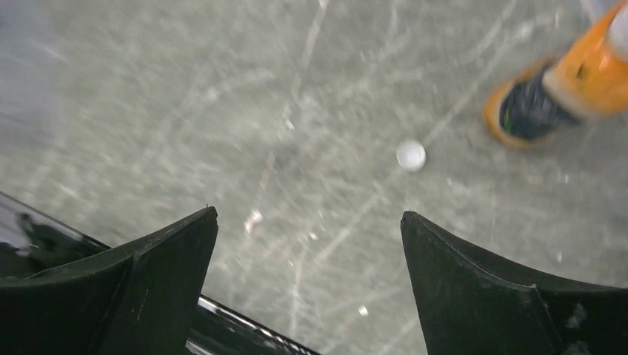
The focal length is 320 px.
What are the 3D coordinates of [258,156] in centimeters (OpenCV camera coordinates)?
(-7.9, -2.6, 41.9)

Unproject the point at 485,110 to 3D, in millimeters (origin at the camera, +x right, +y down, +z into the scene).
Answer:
(171, -68, 330)

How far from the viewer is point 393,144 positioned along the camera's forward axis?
0.38 meters

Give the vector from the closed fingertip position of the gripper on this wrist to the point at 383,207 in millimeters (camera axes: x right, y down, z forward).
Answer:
(81, 18, 230)

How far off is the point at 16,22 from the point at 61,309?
2.341ft

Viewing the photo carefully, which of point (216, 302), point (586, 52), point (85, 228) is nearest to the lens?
point (586, 52)

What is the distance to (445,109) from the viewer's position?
0.36m

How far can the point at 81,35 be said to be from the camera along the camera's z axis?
0.50m

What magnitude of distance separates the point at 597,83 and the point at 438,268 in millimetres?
153

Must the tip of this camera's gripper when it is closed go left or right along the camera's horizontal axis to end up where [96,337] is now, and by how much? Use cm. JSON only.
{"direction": "left", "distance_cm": 4.4}

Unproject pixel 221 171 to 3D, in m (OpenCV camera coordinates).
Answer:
(-0.133, -0.006, 0.433)

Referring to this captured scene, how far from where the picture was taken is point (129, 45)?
47.4 cm

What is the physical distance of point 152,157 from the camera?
1.510 ft

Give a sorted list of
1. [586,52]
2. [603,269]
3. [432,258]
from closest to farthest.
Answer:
[432,258] → [586,52] → [603,269]

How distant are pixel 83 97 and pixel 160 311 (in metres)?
0.53

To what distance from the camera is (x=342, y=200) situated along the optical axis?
392 millimetres

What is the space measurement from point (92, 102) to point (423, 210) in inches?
20.02

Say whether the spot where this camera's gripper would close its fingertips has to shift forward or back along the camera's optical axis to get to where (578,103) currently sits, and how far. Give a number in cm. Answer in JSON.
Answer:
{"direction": "forward", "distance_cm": 3.7}

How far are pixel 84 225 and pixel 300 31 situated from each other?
43.4cm

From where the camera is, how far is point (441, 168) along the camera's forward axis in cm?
36.5

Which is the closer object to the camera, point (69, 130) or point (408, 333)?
point (408, 333)

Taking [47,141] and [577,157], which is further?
[47,141]

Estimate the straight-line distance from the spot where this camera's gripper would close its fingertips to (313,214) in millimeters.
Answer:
252

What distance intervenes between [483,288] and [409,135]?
1.040ft

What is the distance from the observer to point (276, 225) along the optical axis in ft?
1.35

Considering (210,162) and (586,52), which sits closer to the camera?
(586,52)

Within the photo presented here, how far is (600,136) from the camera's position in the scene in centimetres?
32.7
